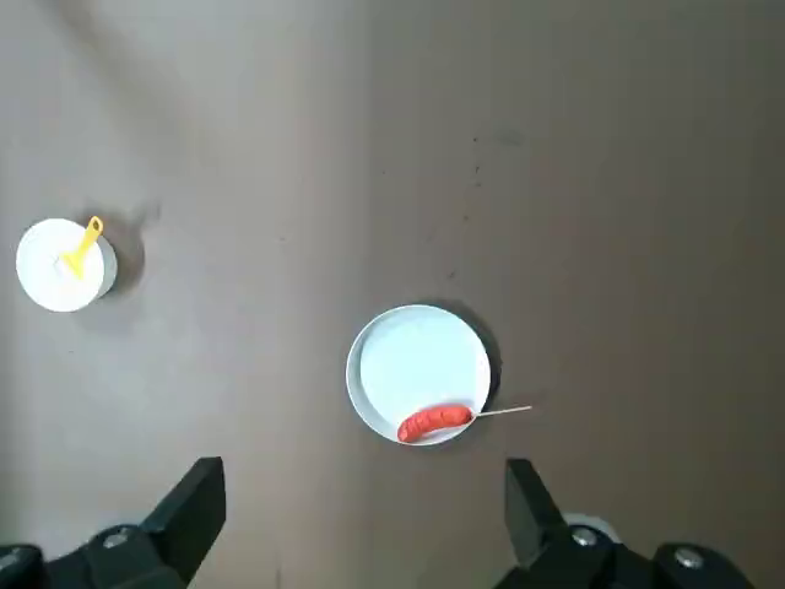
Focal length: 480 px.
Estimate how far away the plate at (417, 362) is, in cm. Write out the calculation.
Physical size ≈ 18.7 cm
Opposite edges: (345, 375), (490, 375)
Size in the image = 490 − 345 = 145 px
Depth = focal length × physical size ÷ size in the image = 480 × 18.7 ÷ 145 = 61.9 cm
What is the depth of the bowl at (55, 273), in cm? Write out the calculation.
Physical size ≈ 12.4 cm
Opposite edges: (19, 244), (109, 289)
Size in the image = √((109 − 19)² + (289 − 244)²) = 101 px
Depth = focal length × physical size ÷ size in the image = 480 × 12.4 ÷ 101 = 58.9 cm
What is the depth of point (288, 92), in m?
0.60
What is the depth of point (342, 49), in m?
0.59
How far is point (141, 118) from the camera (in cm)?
62.3
